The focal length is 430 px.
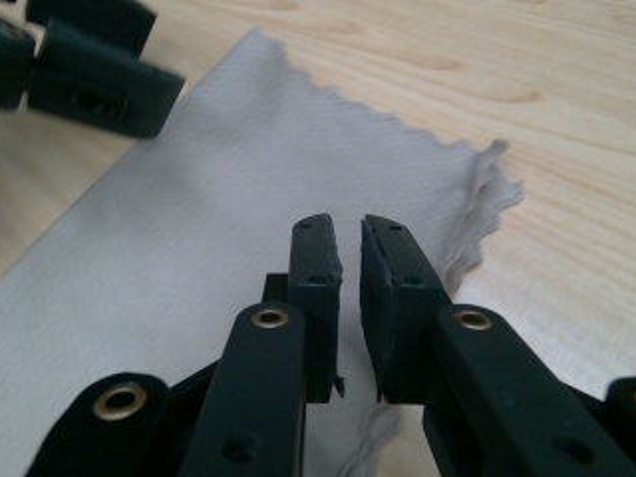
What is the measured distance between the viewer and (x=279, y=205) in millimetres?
149

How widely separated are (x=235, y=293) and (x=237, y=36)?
5.03 inches

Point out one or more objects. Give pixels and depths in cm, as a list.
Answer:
- cloth (189, 247): 14.3 cm

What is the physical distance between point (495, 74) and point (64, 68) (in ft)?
0.50

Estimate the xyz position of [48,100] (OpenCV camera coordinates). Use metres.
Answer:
(-0.074, -0.038, 0.117)

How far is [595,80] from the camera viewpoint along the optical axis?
0.17 meters

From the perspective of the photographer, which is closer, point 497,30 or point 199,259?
point 199,259

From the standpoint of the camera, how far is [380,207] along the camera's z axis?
0.477ft

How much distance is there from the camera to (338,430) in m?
0.11

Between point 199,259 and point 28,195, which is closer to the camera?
point 199,259

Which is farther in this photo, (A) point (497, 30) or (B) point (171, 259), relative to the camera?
(A) point (497, 30)

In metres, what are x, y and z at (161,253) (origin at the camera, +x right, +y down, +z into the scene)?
(-0.052, 0.005, 0.142)

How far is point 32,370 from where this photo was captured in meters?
0.12

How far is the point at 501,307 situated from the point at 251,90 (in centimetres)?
12.6

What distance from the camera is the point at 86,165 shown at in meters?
0.17

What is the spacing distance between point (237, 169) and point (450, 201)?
76 mm

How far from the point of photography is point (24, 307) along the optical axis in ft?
0.45

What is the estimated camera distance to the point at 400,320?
0.07 metres
